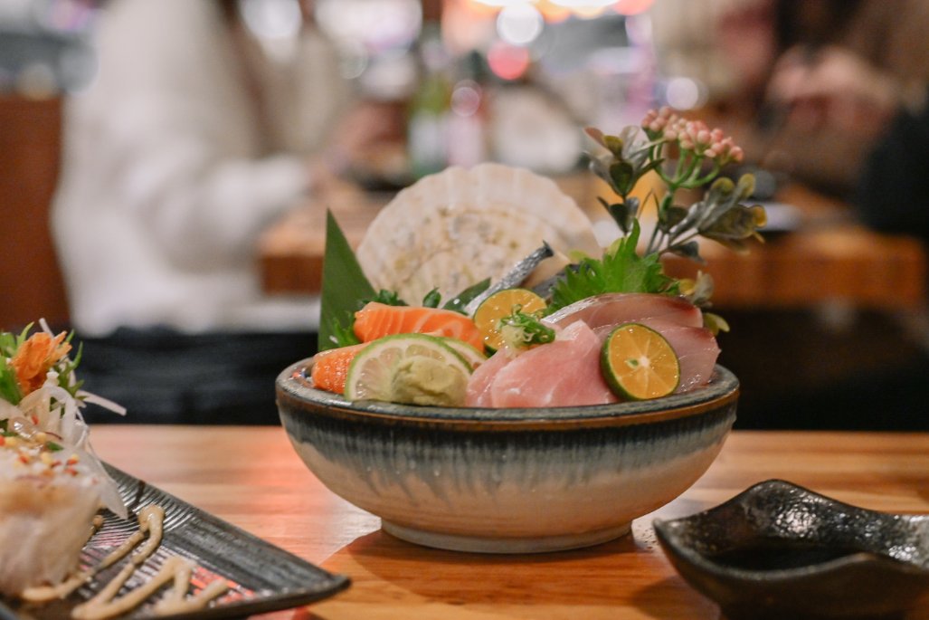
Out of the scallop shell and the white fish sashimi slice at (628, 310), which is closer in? The white fish sashimi slice is nearer the lens.
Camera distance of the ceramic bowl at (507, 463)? Roughly 56.5cm.
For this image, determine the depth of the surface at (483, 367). It's 59.2cm away.
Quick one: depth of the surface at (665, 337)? I'd estimate 60.5cm.
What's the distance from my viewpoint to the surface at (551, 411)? I'd say 56.4cm.
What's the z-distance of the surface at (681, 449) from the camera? 58.3cm or so.
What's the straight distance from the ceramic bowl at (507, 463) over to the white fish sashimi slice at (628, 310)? Looks like 9.0cm.
